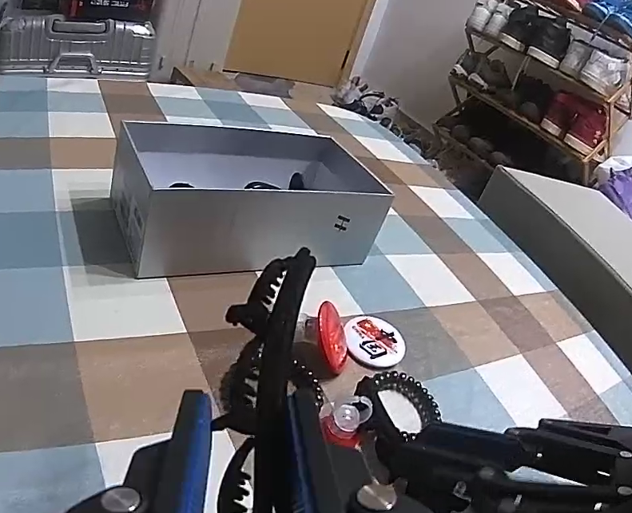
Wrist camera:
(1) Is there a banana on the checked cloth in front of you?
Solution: No, there isn't.
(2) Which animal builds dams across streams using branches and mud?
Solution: The beaver builds dams from branches and mud.
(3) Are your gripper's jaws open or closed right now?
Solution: They are at least partly open, with a visible gap between them.
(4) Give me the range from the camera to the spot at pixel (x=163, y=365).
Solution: ~242 millimeters.
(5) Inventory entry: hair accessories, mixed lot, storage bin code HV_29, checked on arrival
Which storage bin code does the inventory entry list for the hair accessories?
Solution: The storage bin code is HV_29.
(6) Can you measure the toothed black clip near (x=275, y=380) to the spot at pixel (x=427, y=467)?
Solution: ~115 millimeters.
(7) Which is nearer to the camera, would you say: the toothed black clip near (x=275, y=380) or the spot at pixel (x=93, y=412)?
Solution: The toothed black clip near (x=275, y=380).
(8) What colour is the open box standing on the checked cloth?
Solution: The open box is silver-grey.
